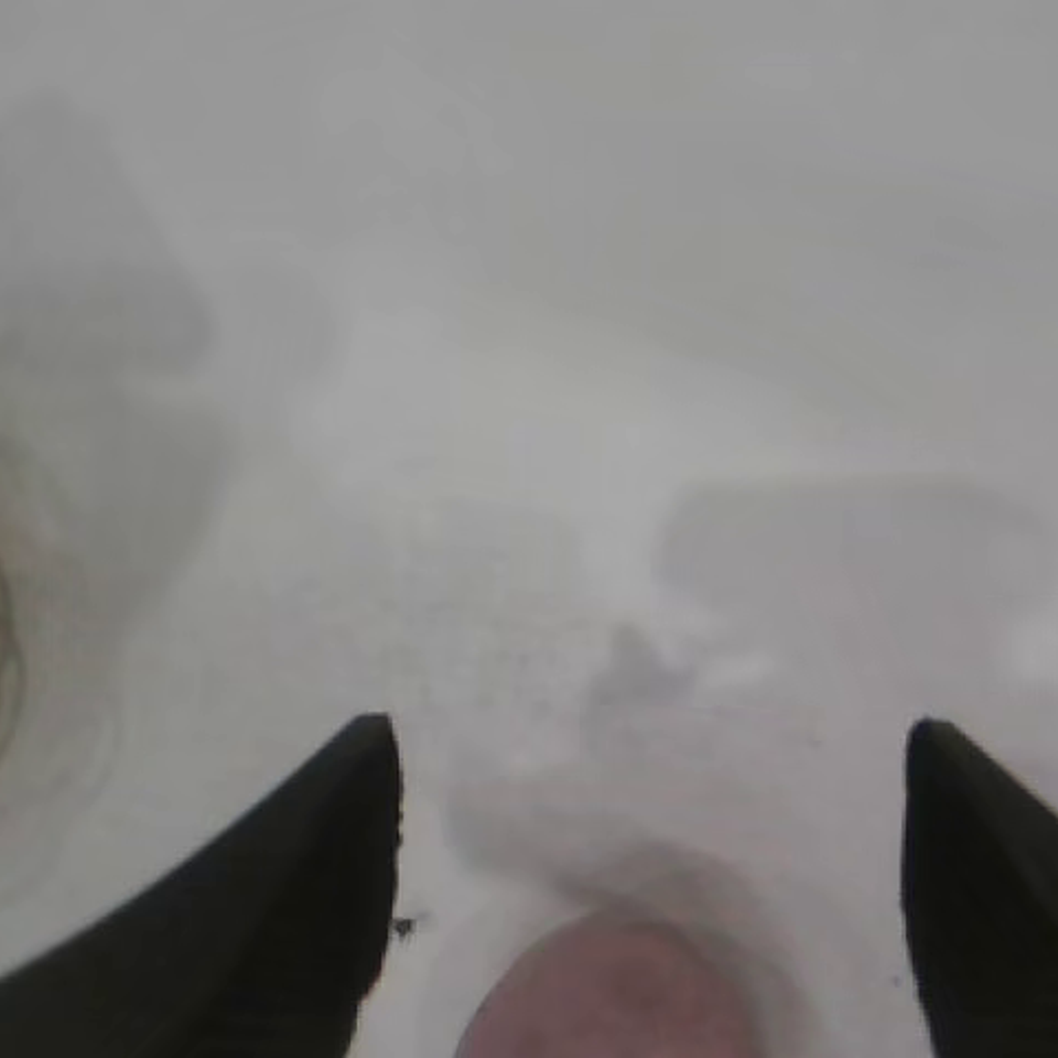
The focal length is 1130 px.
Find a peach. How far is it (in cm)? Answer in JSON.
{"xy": [620, 999], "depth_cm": 20.5}
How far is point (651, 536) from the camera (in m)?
0.249
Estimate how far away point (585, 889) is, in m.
0.242
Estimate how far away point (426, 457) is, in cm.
26.0
